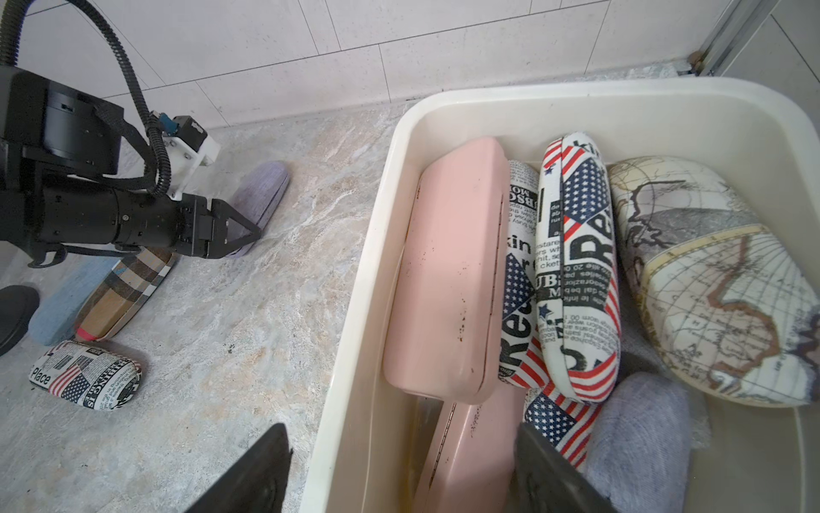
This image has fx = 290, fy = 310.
Is there more horizontal room between the map-print case at [709, 284] and the left edge of the photo than between it and the right edge?
Answer:
yes
The grey-blue case at [638, 440] would fall on which page of a book spread, right or left, if the image is printed mirrored?
Answer:
left
Which half of a non-mirrored copy of this photo contains the part of the grey-blue case at [638, 440], right or left?
Answer:
right
